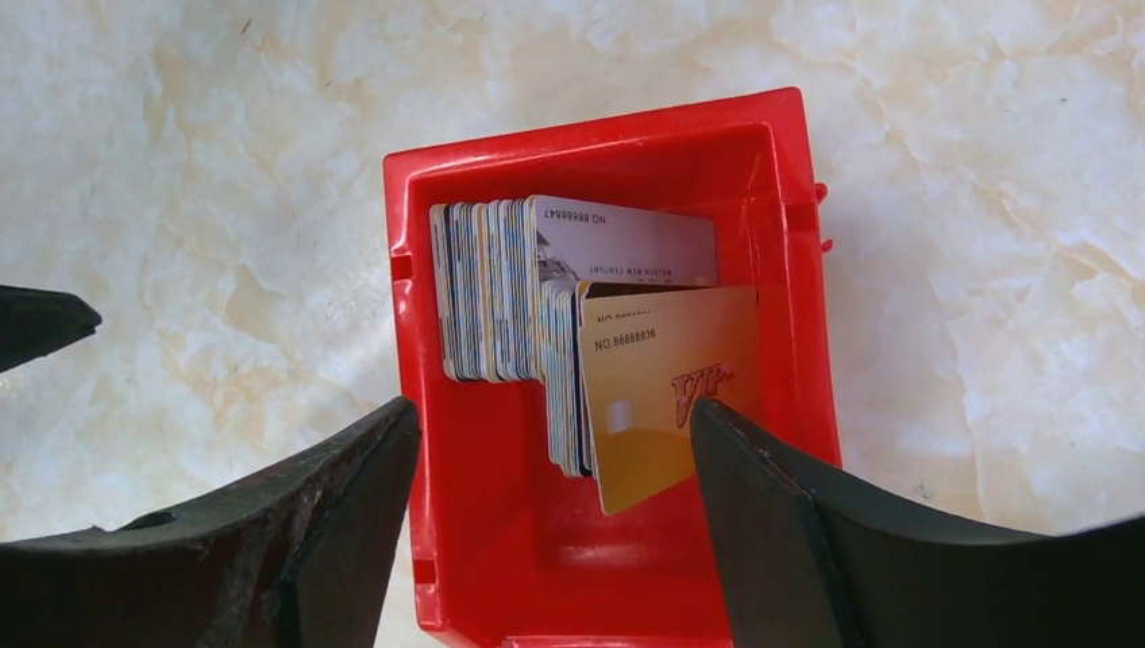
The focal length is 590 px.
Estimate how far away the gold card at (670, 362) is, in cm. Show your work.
Real size ≈ 5.9 cm
Endpoints: (665, 293), (681, 481)
Apparent size = √((681 - 665)² + (481 - 293)²) = 189 px
Distance from the camera = focal length · real size / apparent size = 590 · 5.9 / 189 = 18.4 cm
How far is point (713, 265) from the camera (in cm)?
22.3
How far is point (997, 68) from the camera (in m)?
0.207
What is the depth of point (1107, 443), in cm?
19.8
